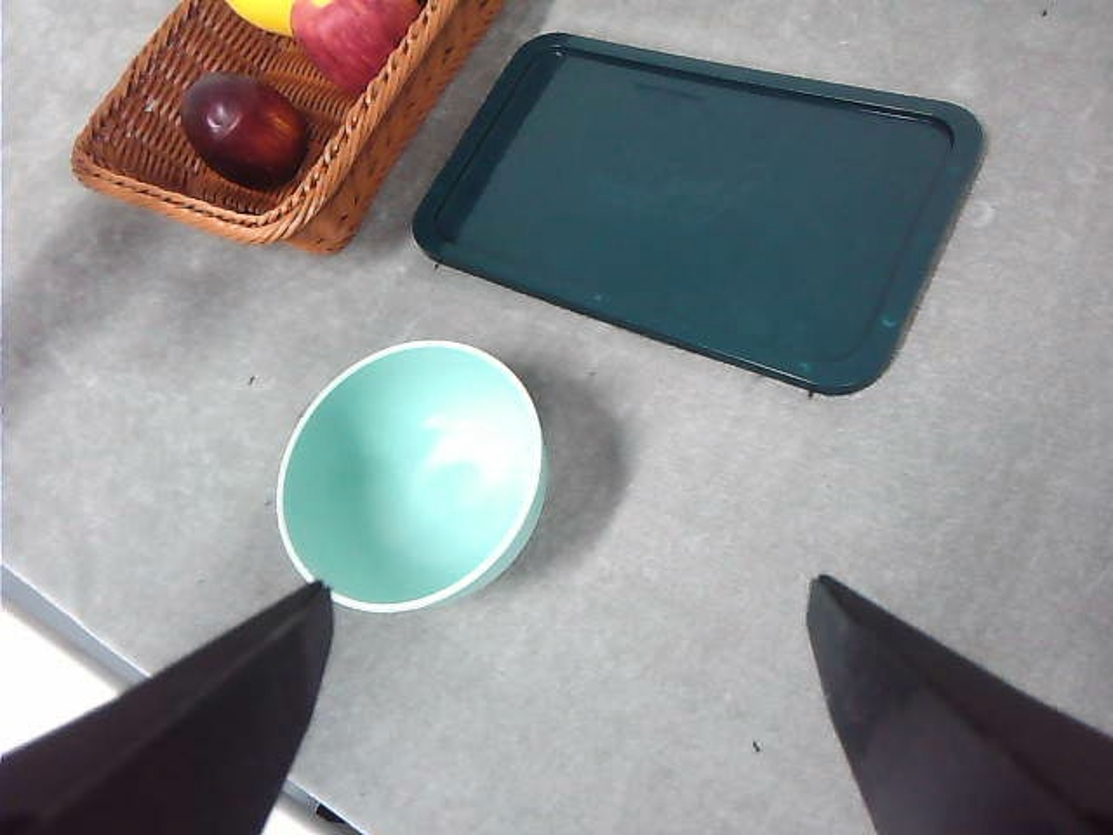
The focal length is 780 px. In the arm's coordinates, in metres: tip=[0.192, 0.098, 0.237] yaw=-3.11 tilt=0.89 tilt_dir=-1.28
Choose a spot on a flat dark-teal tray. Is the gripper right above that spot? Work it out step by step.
Flat dark-teal tray: at (712, 209)
Spot straight below the gripper: (736, 738)
Error right in the image ≈ 0.012 m (measured parallel to the ground, though from here the point appears left of the landing spot)
Error up in the image ≈ 0.250 m
Image right, in the arm's axes = (cos(yaw), sin(yaw)) = (cos(-3.11), sin(-3.11)) = (-1.000, -0.032)
Image up, in the arm's axes = (-sin(yaw), cos(yaw)) = (0.032, -1.000)
Move = error right × image right + error up × image up = 0.012 × (-1.000, -0.032) + 0.250 × (0.032, -1.000) = (-0.004, -0.250) m
Goal = tip + move = (0.192, 0.098) + (-0.004, -0.250) = (0.188, -0.152) m
Length of the move = √((-0.004)² + (-0.250)²) = 0.250 m
Lined up (within 0.02 m)? 0.250 ≥ 0.02, so no
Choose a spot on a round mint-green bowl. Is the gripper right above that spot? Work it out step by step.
Round mint-green bowl: at (414, 474)
Spot straight below the gripper: (736, 738)
Error right in the image ≈ -0.145 m
Error up in the image ≈ 0.124 m
Image right, in the arm's axes = (cos(yaw), sin(yaw)) = (cos(-3.11), sin(-3.11)) = (-1.000, -0.032)
Image up, in the arm's axes = (-sin(yaw), cos(yaw)) = (0.032, -1.000)
Move = error right × image right + error up × image up = -0.145 × (-1.000, -0.032) + 0.124 × (0.032, -1.000) = (0.149, -0.119) m
Goal = tip + move = (0.192, 0.098) + (0.149, -0.119) = (0.341, -0.021) m
Length of the move = √(0.149² + (-0.119)²) = 0.191 m
Lined up (within 0.02 m)? 0.191 ≥ 0.02, so no
